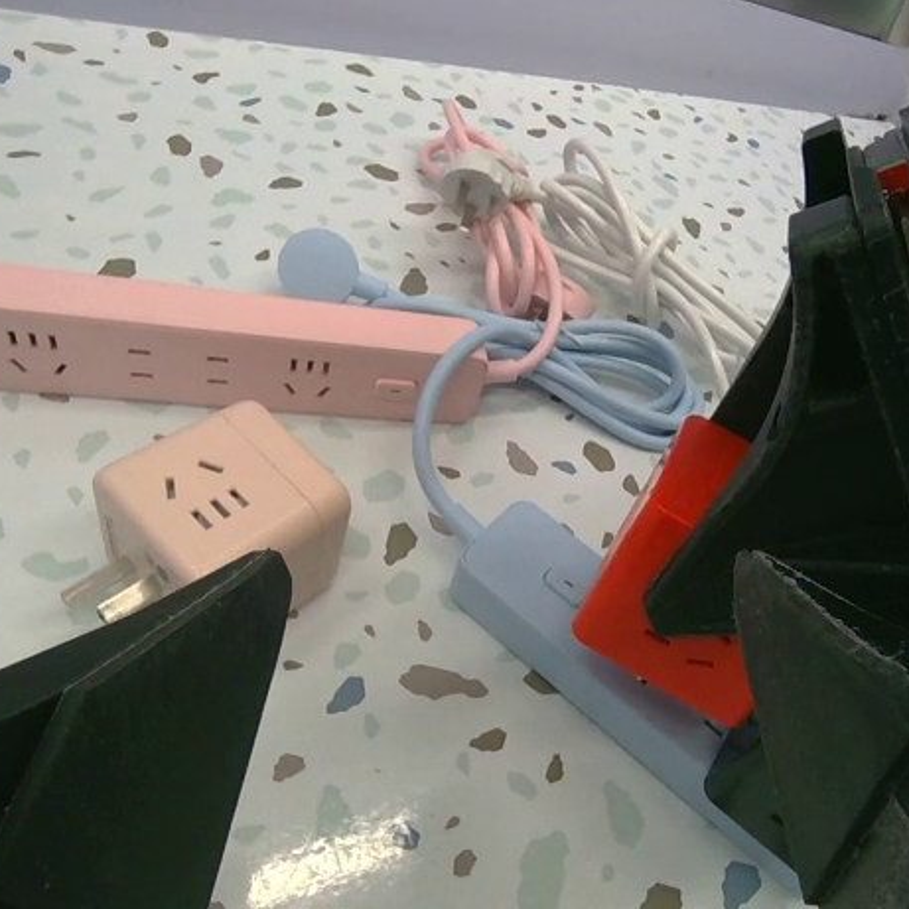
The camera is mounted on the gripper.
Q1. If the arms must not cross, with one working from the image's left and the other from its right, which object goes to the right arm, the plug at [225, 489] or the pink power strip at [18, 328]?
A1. The plug.

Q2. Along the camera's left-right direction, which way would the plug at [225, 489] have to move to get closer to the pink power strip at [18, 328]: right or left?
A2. Left.

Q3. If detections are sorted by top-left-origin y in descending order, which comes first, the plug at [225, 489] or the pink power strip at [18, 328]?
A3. The plug.

